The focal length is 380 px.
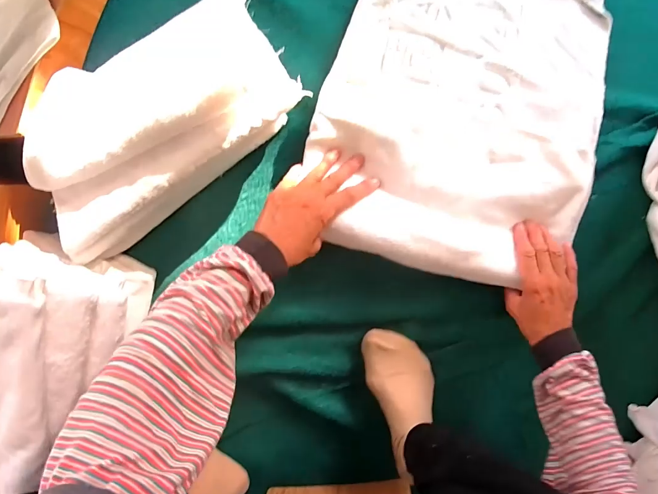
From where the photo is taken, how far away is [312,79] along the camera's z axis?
0.44 metres

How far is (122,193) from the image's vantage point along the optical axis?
39.1cm

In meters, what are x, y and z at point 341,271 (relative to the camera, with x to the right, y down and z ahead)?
(0.016, 0.031, 0.471)

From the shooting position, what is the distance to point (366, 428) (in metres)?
0.48

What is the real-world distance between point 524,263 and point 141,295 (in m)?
0.48

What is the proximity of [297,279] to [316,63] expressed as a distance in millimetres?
272

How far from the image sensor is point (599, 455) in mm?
273

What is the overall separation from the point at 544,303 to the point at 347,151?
0.29 m

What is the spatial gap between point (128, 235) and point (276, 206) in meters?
0.22

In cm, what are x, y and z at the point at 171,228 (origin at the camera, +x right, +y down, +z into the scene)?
(-21.5, -3.1, 48.7)

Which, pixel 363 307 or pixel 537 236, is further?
pixel 363 307

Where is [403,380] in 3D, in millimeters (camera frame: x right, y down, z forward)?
(89, 161, 433)

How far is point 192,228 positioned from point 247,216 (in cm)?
7.8

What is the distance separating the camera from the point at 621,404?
44.1 centimetres

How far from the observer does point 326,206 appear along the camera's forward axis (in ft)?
1.33

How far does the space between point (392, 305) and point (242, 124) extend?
0.923 ft

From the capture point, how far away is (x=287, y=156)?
0.47m

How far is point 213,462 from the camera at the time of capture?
44.1 cm

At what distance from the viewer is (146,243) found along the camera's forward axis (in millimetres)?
493

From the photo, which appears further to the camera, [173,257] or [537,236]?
[173,257]
